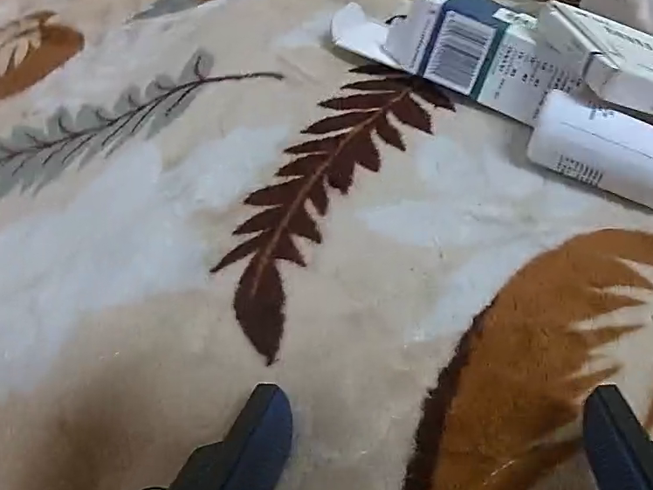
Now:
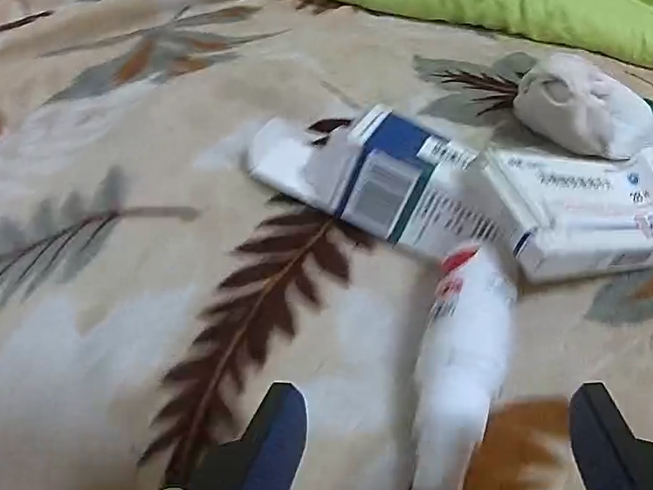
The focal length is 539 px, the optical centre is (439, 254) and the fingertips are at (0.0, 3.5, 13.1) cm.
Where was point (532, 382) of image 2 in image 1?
[612, 214]
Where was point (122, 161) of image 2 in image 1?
[207, 45]
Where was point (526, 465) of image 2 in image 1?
[616, 283]
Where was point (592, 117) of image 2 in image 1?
out of view
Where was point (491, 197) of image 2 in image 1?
[562, 35]
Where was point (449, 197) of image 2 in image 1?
[524, 52]
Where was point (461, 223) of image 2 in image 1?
[537, 75]
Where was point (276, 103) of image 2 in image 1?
[354, 1]
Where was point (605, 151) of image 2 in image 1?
out of view
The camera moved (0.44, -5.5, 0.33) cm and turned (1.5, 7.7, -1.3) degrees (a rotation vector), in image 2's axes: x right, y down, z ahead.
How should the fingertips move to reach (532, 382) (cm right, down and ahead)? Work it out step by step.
Same point in image 1: (612, 214)
Lens distortion: small
With the camera's turn undone = (612, 214) rotated by (-1.5, -7.7, 1.3) degrees = (535, 232)
Shift in y = 232 - 382 = -150 px
Pixels from centre = 232 - 254 = -22 px
Depth = (focal length × move down - pixels from centre × move ahead) / shift = (539 × (-5.5) - (-22) × 0.33) / (-150) = (-2964.5 - (-7.26)) / (-150) = -2957.24 / (-150) = 19.7 cm
Right of the camera ≈ 3.5 cm
Down from the camera ≈ 4.8 cm
From the fingertips = (right, down, depth) - fingertips = (3.5, 4.8, 19.7) - (0.0, 3.5, 13.1) = (3.5, 1.3, 6.6) cm
If I closed now, would that point be between the fingertips? no
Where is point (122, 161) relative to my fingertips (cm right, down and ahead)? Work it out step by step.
Same point in image 1: (207, 45)
Lens distortion: too large to triangulate
Estimated depth ≈ 20.9 cm
Right of the camera ≈ -14.2 cm
Down from the camera ≈ -4.2 cm
From the fingertips = (right, down, depth) - fingertips = (-14.2, -4.2, 20.9) - (0.0, 3.5, 13.1) = (-14.2, -7.7, 7.8) cm
If I closed now, would that point be between the fingertips? no
